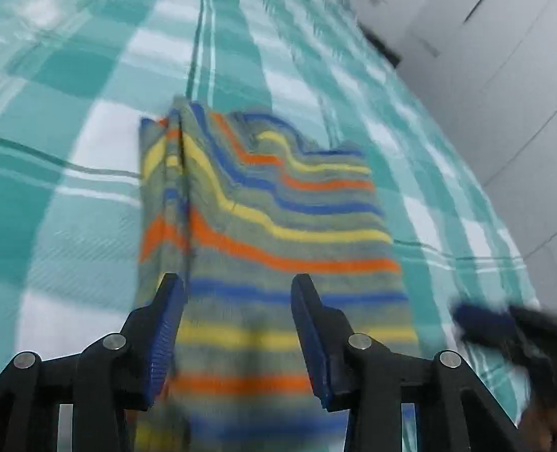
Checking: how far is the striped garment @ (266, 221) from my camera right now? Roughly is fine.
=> 0.21 m.
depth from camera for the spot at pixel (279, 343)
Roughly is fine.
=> 0.17 m.
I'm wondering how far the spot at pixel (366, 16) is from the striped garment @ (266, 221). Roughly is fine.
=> 1.90 m.
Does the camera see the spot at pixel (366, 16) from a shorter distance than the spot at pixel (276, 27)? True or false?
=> False.
